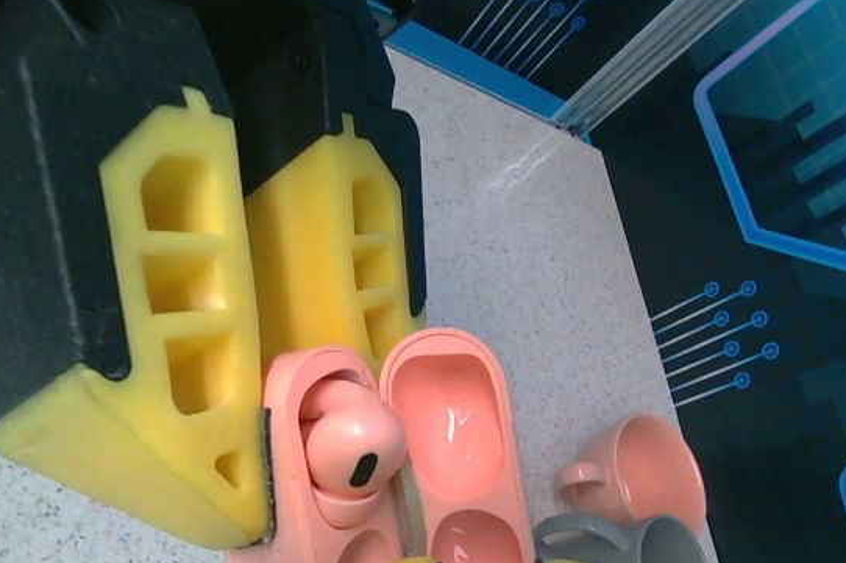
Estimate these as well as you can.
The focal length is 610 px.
Tell me how wide the pink earbud located at (351, 432) is. ~1.5 cm.
Between the pink earbud located at (351, 432) and the pink mug, which is at greater depth? The pink mug.
